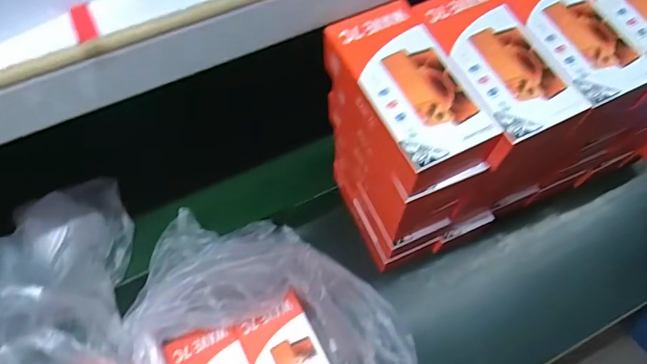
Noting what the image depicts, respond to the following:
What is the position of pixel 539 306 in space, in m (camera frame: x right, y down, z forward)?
(0.381, 0.219, 0.768)

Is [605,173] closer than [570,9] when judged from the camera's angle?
No

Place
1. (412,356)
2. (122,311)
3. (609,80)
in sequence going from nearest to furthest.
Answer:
1. (609,80)
2. (412,356)
3. (122,311)

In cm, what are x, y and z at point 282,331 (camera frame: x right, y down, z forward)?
(-5.5, 20.0, 59.5)

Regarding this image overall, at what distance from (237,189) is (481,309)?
0.476 meters

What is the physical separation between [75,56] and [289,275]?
1.117ft

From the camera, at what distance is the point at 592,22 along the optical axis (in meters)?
0.475

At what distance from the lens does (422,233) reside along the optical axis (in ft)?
1.957

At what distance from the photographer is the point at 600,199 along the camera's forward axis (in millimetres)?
830

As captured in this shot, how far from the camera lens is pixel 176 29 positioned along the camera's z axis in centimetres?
39.3

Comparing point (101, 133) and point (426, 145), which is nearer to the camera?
point (426, 145)

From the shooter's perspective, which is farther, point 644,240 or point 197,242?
point 644,240

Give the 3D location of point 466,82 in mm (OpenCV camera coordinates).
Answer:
(137, -95, 429)

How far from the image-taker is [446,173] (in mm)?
428

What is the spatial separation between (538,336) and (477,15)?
580 mm

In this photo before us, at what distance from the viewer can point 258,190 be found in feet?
2.764

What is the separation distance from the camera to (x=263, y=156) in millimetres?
836

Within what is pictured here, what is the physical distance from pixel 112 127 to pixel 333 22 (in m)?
0.489

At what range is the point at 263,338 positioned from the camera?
0.591 m

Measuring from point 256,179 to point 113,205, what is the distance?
24.5 centimetres

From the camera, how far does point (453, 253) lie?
0.731 meters

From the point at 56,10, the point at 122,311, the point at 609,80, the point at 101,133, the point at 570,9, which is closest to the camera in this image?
the point at 56,10

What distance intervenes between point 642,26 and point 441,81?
0.242 m
